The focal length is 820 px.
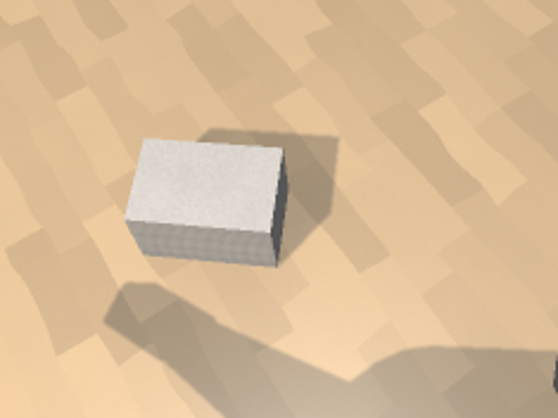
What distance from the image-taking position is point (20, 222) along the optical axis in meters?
0.196

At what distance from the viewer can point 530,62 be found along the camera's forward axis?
205mm

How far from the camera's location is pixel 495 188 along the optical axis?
190 mm

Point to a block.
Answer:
(210, 203)

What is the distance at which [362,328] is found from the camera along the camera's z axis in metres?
0.177
